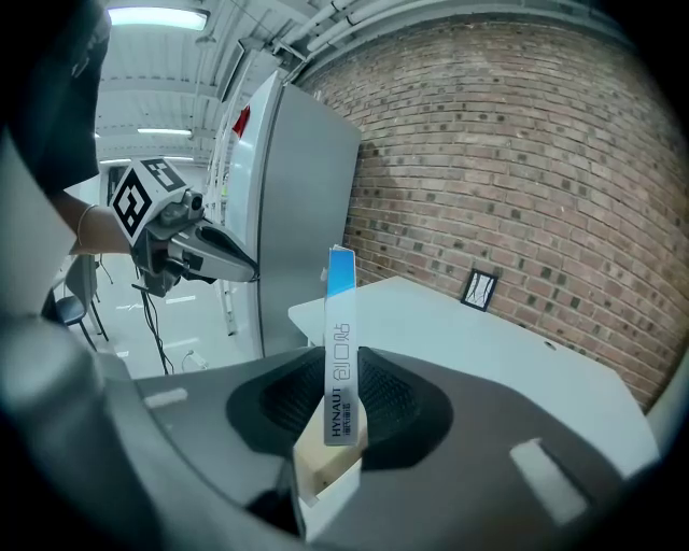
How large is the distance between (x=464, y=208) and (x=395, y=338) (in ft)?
1.984

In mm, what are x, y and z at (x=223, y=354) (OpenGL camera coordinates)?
(-829, -583, -888)

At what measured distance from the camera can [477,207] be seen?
53.4 cm

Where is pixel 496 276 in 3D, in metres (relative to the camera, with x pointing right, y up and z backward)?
(0.604, -0.026, -0.511)

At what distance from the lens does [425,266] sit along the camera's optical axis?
0.720 m

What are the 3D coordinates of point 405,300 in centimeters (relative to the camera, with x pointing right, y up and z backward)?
(21.6, -11.3, -55.9)

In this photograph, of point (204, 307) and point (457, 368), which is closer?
point (457, 368)

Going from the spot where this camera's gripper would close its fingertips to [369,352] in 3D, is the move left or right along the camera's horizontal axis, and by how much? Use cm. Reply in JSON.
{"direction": "right", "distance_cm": 2.3}

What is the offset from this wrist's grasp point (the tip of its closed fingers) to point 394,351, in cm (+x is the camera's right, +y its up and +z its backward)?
(11.2, -12.1, -21.0)

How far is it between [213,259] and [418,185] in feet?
2.709

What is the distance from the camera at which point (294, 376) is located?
6.9 cm

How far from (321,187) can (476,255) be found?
29.58 inches

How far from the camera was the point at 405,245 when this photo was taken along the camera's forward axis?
30.62 inches

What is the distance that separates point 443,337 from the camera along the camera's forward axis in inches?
14.86

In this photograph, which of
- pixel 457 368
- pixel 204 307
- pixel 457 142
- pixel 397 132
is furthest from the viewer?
pixel 204 307

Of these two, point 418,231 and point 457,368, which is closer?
point 457,368

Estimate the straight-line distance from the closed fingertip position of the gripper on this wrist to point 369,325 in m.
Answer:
0.310

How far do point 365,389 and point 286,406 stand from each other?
0.055 meters

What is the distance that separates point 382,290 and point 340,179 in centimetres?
60.7

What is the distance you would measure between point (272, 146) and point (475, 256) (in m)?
0.902

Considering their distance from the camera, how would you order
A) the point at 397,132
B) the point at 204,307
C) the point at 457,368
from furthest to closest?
1. the point at 204,307
2. the point at 397,132
3. the point at 457,368

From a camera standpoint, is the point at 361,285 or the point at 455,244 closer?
the point at 455,244

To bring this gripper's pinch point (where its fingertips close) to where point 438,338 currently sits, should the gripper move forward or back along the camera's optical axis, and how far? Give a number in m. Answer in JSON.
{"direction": "forward", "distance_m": 0.265}

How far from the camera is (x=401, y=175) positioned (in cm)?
73.6

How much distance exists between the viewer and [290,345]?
0.921 meters

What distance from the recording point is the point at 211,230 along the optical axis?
0.609ft

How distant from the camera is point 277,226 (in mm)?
636
